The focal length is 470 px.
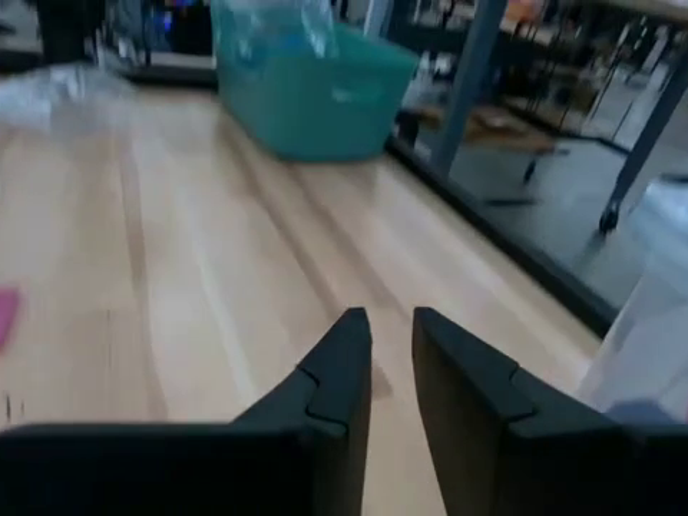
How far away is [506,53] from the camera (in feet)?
7.404

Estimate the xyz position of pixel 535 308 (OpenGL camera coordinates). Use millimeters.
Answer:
(152, -40, -368)

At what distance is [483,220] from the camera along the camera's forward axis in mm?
462

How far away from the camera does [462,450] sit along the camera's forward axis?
73 mm

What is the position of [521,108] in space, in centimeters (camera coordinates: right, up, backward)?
(86.5, 73.1, -226.1)

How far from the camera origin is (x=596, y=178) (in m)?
3.140

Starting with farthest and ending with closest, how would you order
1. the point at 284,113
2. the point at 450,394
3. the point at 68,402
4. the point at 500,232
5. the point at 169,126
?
the point at 169,126 > the point at 284,113 > the point at 500,232 > the point at 68,402 > the point at 450,394

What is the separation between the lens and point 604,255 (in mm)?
2206

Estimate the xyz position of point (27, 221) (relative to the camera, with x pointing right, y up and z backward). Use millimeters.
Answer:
(-227, 26, -333)

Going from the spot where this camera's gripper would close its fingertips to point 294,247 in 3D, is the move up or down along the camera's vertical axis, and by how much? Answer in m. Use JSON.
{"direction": "up", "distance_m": 0.027}

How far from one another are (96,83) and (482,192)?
7.447 ft

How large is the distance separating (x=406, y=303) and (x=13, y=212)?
0.295 m

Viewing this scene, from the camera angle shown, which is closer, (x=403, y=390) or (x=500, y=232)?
(x=403, y=390)

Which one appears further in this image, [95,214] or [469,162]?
[469,162]

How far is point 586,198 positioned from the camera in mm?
2800

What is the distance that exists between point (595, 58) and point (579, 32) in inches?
6.53

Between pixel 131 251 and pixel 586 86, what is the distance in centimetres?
279.3

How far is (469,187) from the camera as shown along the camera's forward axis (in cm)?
260.5

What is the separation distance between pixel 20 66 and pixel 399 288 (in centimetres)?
58.4

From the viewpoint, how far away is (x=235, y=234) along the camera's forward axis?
374 millimetres

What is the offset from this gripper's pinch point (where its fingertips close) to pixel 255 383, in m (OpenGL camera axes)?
(-0.059, -0.050, -0.146)

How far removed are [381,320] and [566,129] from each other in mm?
2289

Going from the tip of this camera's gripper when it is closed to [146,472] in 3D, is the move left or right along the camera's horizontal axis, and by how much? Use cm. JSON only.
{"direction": "left", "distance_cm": 2.6}

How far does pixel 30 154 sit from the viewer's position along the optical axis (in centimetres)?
41.6

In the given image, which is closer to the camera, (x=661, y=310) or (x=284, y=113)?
(x=661, y=310)

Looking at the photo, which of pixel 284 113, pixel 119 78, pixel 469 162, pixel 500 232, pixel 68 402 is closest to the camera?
pixel 68 402

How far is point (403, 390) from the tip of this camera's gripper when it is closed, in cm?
17.4
